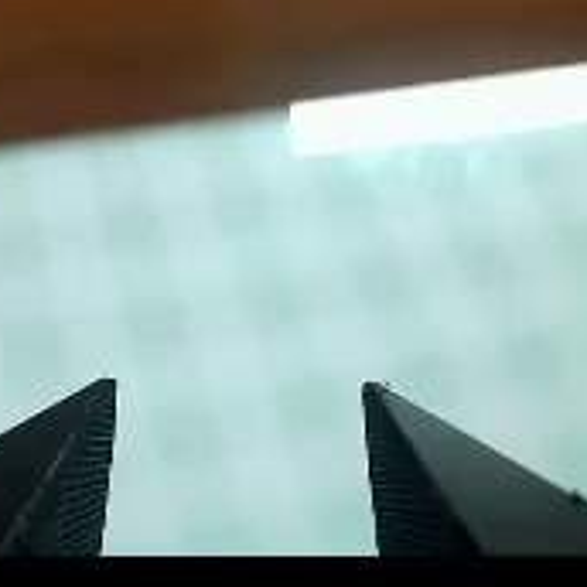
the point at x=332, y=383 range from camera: 51 cm.
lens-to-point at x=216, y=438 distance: 48 cm.
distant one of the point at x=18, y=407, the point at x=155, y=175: The point at x=155, y=175.
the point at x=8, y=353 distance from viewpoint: 48 cm.
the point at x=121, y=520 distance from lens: 45 cm.
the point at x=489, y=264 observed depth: 57 cm.
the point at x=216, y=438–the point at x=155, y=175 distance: 19 cm.
